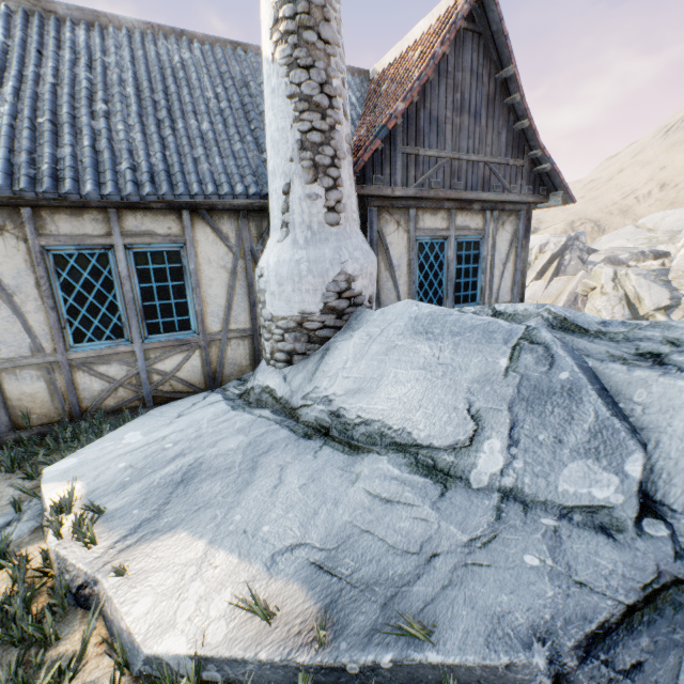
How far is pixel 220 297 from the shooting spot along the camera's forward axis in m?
5.20

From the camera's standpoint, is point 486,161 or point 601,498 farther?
point 486,161

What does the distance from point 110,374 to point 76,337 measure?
2.10 ft

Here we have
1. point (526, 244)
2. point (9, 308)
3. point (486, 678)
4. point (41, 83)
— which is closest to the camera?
point (486, 678)

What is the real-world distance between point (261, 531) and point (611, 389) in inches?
112

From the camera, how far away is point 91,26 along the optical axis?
539cm

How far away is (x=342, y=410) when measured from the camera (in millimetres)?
3494

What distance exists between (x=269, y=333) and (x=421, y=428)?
8.30 feet

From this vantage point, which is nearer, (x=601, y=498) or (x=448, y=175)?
(x=601, y=498)

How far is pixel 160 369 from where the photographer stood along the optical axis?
16.5 ft

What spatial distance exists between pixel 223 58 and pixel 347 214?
4239 mm

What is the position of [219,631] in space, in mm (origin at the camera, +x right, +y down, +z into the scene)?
(-671, 1586, 1876)

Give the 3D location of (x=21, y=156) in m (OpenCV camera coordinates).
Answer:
(-3.56, -2.06, 3.80)

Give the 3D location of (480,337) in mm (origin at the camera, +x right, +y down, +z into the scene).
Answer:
(1304, -45, 3223)

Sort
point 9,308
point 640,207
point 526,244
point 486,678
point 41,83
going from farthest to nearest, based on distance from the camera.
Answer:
point 640,207 > point 526,244 > point 41,83 > point 9,308 > point 486,678

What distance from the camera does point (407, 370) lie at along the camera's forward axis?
3404 mm

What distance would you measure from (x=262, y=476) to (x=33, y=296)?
378cm

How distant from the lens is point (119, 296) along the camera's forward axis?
4621 mm

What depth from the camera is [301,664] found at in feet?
5.58

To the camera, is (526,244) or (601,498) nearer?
(601,498)

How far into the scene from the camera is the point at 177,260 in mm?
4840

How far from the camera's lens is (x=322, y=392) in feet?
12.7

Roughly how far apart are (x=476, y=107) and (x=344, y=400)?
17.5ft
